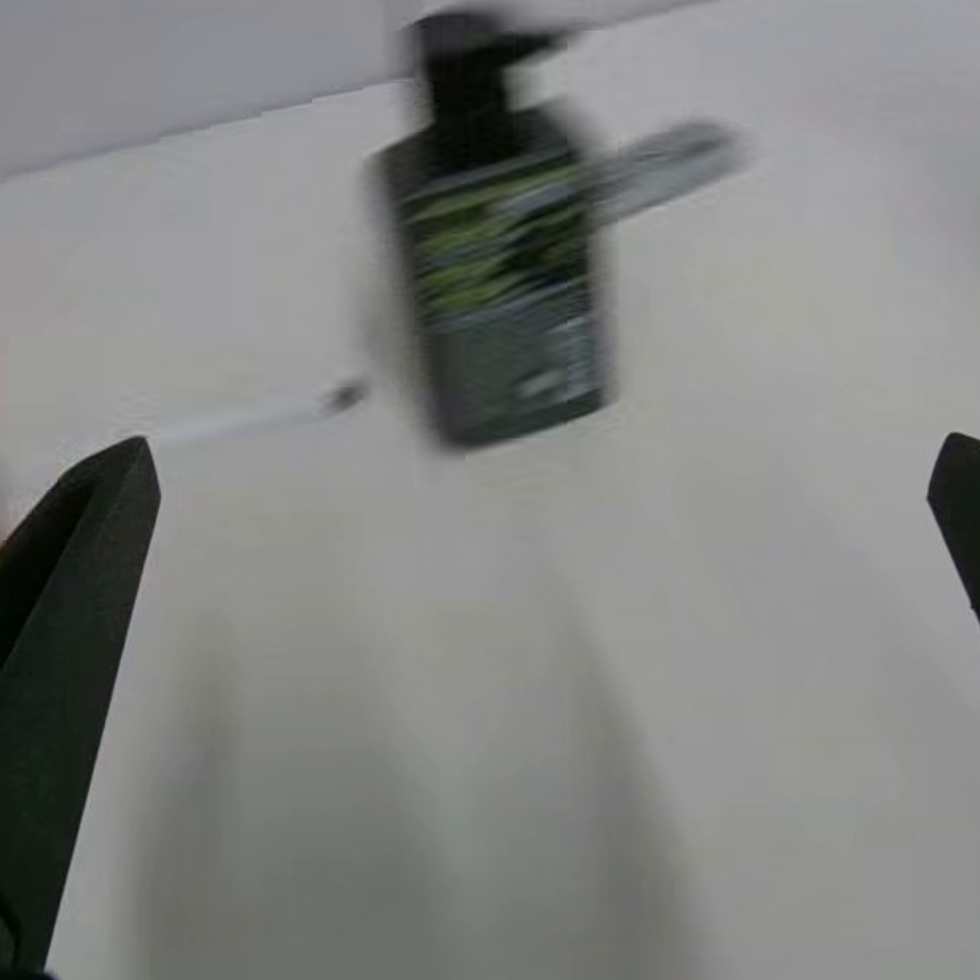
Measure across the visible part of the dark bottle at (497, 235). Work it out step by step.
Actual size ≈ 13.3 cm
Endpoints: (450, 12), (539, 430)
Apparent size = √((539 − 450)² + (430 − 12)²) = 427 px
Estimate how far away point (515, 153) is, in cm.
28.8
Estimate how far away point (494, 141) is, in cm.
28.9
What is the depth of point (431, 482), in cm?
35.2
